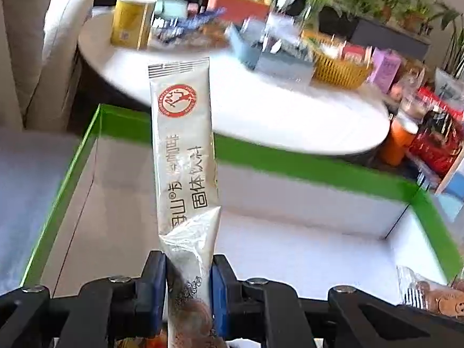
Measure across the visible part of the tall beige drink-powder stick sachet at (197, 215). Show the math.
Real span ≈ 2.3 cm
Endpoints: (157, 219), (219, 214)
Span in the image = sqrt((219 - 157)^2 + (219 - 214)^2) = 62 px
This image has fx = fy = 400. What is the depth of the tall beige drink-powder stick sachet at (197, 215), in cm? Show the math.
Distance = focal length * real span / span in the image = 400 * 2.3 / 62 = 14.8 cm
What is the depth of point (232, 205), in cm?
30.4
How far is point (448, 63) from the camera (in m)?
2.386
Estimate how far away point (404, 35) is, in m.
2.172
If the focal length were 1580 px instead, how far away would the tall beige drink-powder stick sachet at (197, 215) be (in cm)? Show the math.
Distance = focal length * real span / span in the image = 1580 * 2.3 / 62 = 58.6 cm
